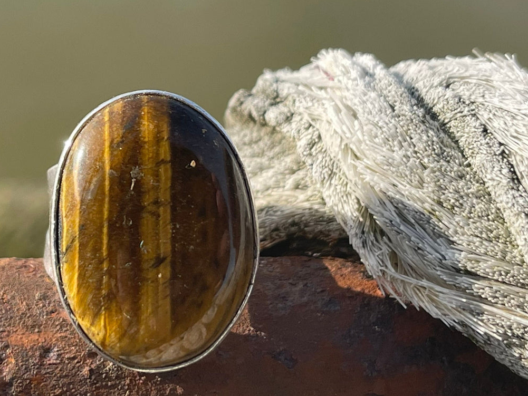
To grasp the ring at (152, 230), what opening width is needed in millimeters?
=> 20
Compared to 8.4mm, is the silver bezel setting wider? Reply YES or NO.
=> YES
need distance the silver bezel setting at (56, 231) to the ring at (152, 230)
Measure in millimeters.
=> 10
